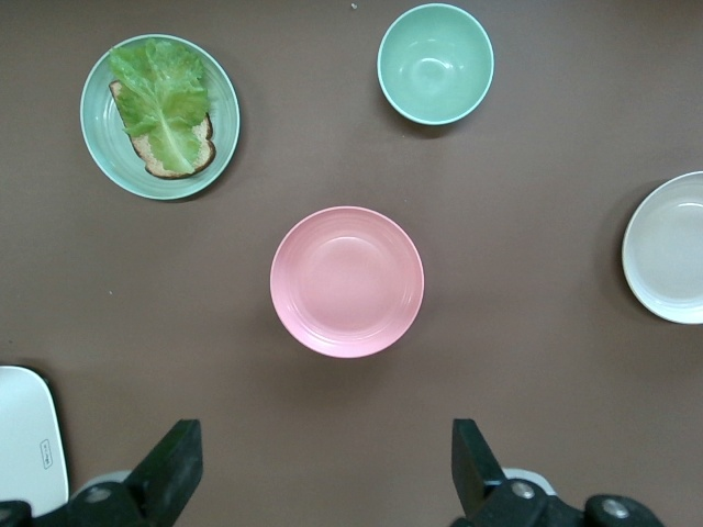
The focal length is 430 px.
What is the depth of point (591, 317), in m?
0.571
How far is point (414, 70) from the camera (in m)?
0.529
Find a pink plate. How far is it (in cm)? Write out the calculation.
Position in the image: (347, 280)
Edge pixels: (293, 228), (400, 335)
Span in the image = sqrt((400 - 293)^2 + (335 - 228)^2) = 151 px
True span: about 19.5 cm
Distance = focal length * true span / span in the image = 430 * 19.5 / 151 = 55.5 cm
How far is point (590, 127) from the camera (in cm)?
54.2
